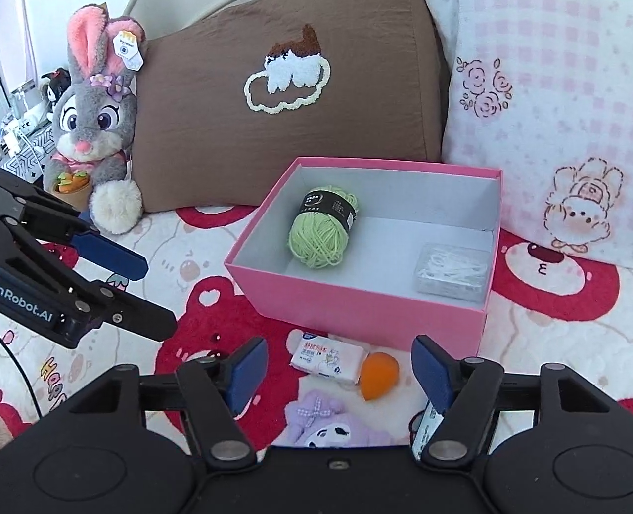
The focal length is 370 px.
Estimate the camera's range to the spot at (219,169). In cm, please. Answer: Close to 59.7 centimeters.
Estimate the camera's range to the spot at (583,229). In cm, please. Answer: Close to 37.7 centimeters.
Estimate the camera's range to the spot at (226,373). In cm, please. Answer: Close to 9.8 centimeters.
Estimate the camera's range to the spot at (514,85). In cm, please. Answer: Close to 33.2 centimeters.
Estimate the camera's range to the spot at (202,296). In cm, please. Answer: Close to 53.4 centimeters.
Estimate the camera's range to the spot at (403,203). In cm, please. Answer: Close to 50.0 centimeters.
